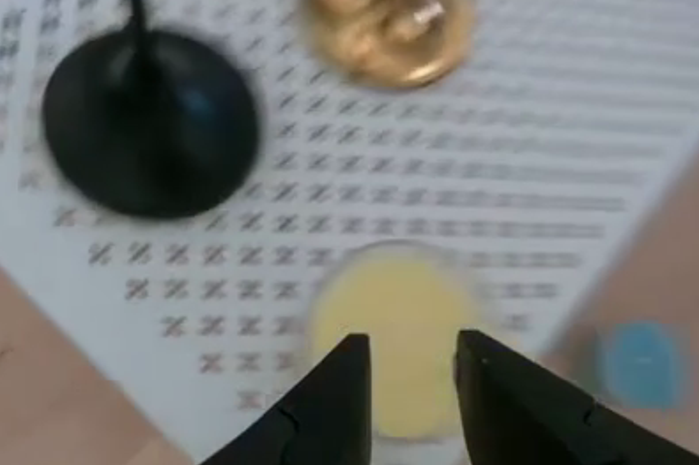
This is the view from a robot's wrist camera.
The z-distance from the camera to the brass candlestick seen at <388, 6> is 20.4 cm.
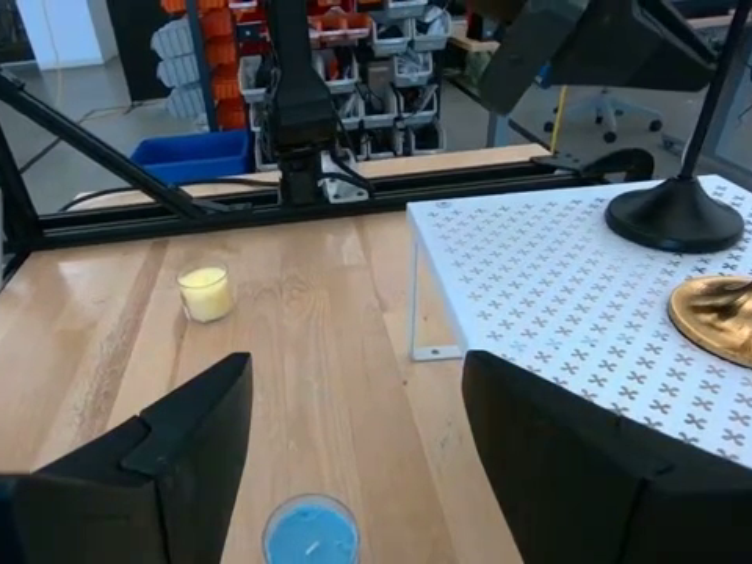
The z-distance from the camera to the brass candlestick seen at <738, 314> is 21.4 cm.
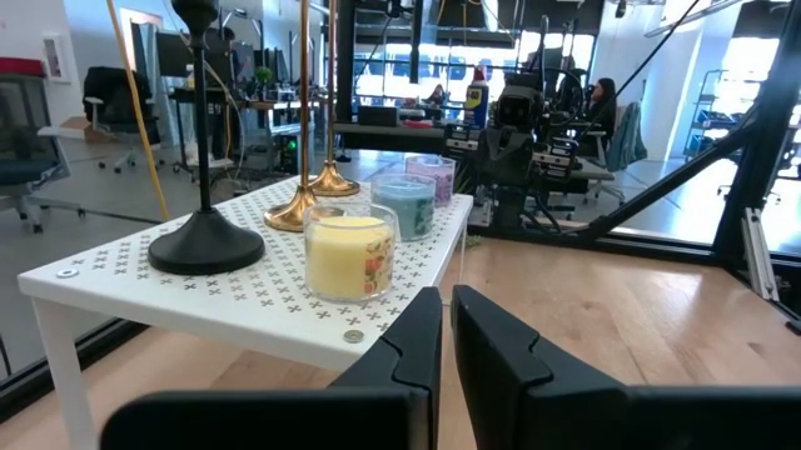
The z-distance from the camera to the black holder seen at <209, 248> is 24.0 cm.
